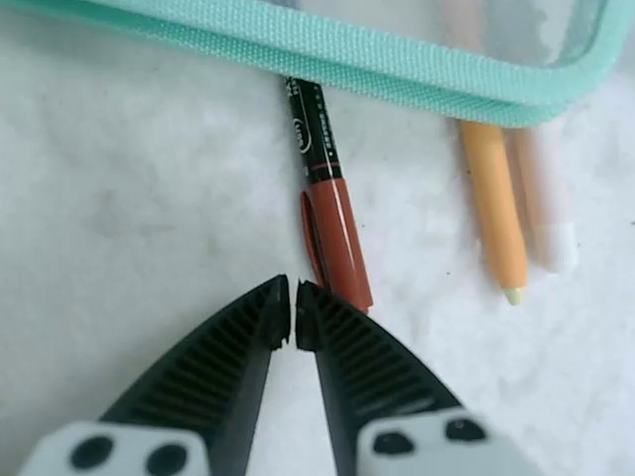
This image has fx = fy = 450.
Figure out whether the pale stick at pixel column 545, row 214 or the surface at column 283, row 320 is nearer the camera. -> The surface at column 283, row 320
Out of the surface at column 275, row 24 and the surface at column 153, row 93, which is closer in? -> The surface at column 275, row 24
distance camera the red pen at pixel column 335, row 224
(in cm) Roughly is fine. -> Approximately 16 cm
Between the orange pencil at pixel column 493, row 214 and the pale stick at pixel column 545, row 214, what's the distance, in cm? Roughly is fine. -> Approximately 2 cm
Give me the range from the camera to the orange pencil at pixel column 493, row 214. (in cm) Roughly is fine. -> Approximately 17 cm
